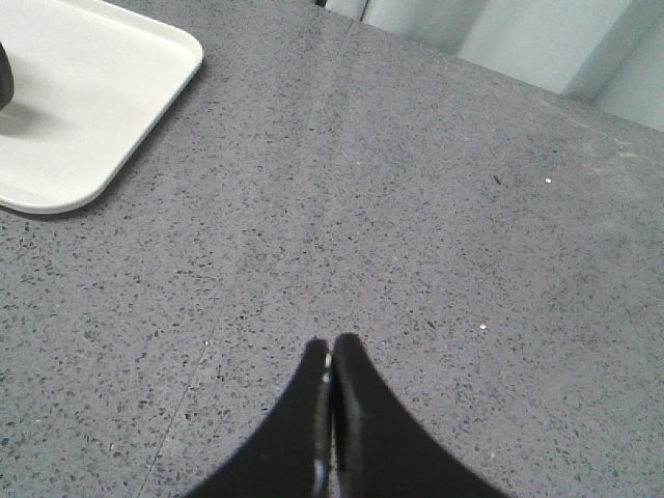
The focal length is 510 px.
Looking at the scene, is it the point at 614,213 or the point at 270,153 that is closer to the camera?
the point at 270,153

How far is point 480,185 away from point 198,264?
240mm

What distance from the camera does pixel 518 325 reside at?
0.331 metres

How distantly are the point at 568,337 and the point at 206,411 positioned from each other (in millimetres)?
232

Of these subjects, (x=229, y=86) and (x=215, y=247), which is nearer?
(x=215, y=247)

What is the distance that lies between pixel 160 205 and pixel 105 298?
73 millimetres

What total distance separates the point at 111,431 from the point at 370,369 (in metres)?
0.185

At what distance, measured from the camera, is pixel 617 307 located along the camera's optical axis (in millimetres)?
365

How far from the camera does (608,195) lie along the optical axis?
17.91 inches

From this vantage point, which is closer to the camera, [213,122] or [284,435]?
[284,435]

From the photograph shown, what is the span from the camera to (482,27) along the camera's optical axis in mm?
550

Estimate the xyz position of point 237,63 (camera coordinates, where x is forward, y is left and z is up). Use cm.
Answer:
(44.5, 8.6, 15.2)

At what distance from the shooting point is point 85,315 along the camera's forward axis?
264 millimetres

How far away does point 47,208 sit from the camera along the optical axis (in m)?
0.288

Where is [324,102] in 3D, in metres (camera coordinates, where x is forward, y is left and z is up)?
(0.441, 0.010, 0.118)

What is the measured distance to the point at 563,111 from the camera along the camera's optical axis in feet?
1.755

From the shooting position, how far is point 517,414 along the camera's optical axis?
0.289 meters

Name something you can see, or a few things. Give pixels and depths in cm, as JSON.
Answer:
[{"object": "handle", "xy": [5, 77], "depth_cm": 30.3}]
